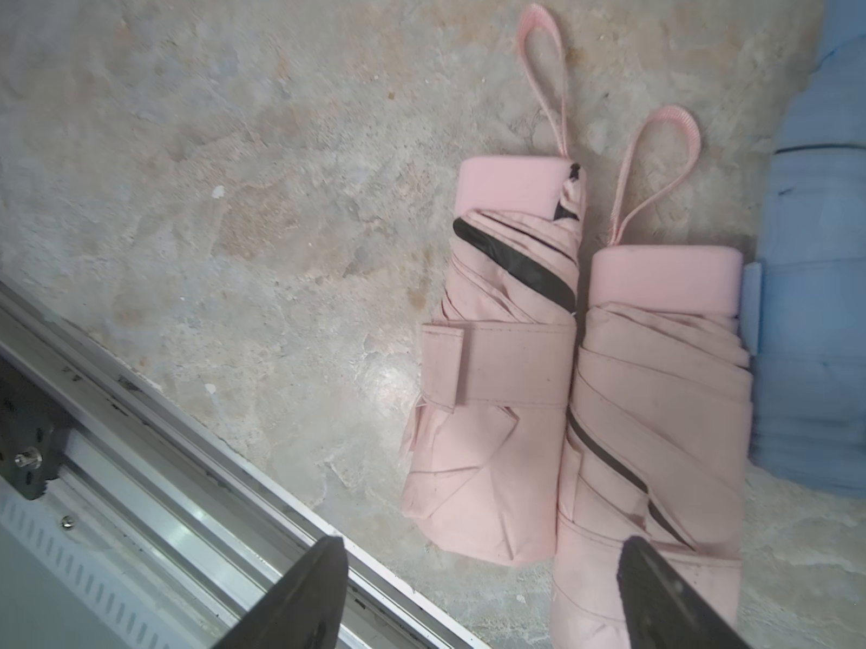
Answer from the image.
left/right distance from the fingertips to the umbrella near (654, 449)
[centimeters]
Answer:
6.3 cm to the right
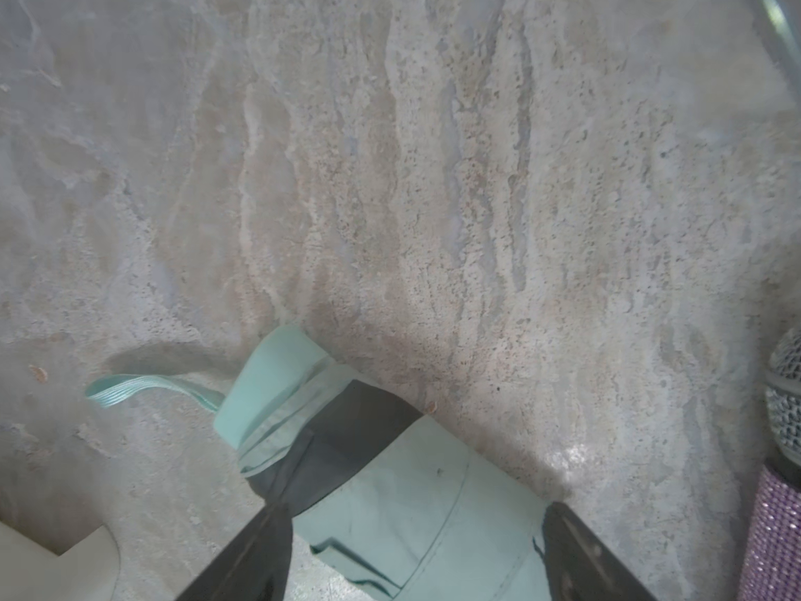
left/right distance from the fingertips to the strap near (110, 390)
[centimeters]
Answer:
14.3 cm to the left
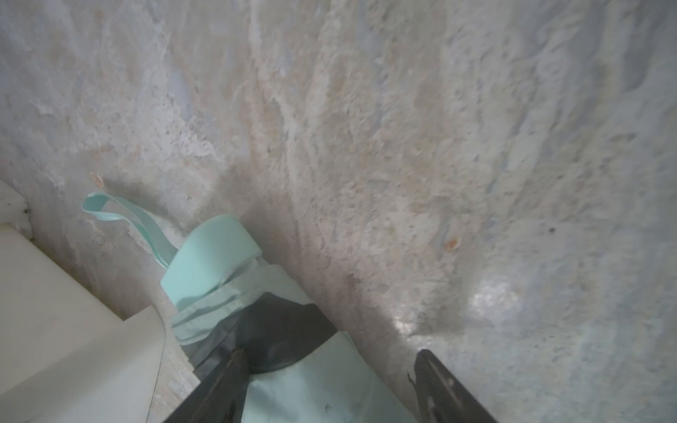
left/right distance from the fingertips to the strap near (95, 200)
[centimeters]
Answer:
14.8 cm to the left
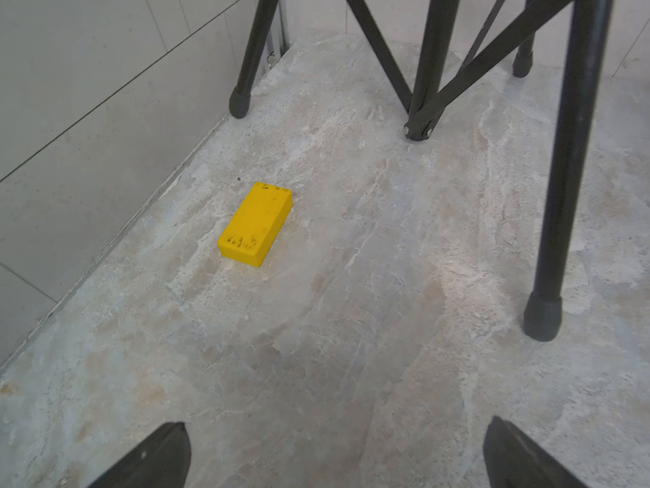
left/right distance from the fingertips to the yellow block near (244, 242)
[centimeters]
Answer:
6.3 cm to the left
